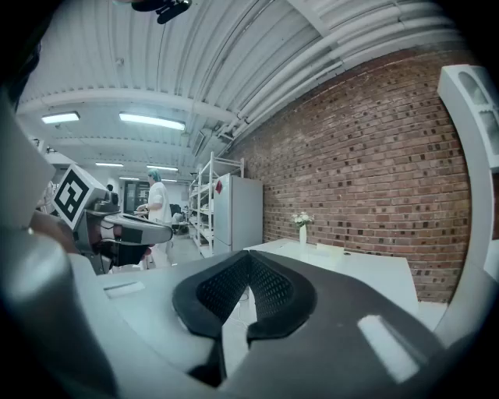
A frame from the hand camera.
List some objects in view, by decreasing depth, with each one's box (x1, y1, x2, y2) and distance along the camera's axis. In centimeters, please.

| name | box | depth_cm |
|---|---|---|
| white shelf unit | [189, 152, 244, 258] | 221.3 |
| white refrigerator | [214, 174, 263, 255] | 138.6 |
| white vase | [299, 224, 307, 249] | 111.6 |
| white flower bouquet | [291, 211, 314, 228] | 105.8 |

